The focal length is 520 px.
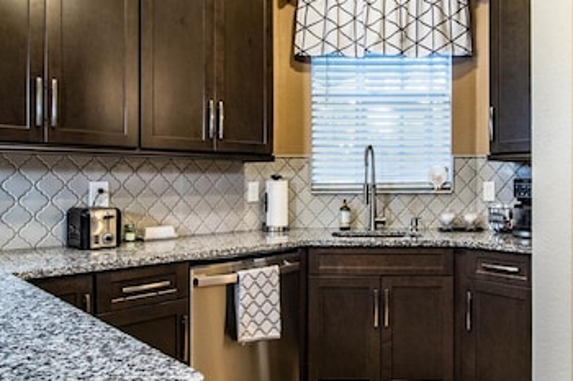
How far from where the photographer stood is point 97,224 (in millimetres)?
2553

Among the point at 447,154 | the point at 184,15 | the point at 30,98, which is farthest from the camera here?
the point at 447,154

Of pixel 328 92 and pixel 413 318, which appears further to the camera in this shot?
pixel 328 92

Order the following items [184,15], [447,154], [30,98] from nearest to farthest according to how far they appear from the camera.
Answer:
[30,98] → [184,15] → [447,154]

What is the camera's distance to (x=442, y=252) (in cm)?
274

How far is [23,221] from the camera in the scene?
2586mm

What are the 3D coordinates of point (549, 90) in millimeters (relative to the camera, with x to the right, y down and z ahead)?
(1143, -434, 2175)

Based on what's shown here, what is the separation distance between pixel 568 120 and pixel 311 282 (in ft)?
4.92

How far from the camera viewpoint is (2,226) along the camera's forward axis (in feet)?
8.31

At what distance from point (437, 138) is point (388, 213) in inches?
23.3

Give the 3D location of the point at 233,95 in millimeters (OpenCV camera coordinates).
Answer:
(-285, -524, 2908)

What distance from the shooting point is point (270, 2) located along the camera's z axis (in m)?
3.08

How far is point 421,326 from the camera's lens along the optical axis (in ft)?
9.07

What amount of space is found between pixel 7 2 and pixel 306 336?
208 cm

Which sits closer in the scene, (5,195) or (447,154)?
(5,195)

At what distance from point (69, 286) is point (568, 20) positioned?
7.51 ft

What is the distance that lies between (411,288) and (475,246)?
1.36 feet

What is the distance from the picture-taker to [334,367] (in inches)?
111

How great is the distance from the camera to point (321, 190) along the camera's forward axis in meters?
3.40

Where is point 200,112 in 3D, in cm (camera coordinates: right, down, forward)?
(-44, -41, 278)

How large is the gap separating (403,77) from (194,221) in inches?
64.0

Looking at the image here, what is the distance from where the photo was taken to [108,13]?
247cm
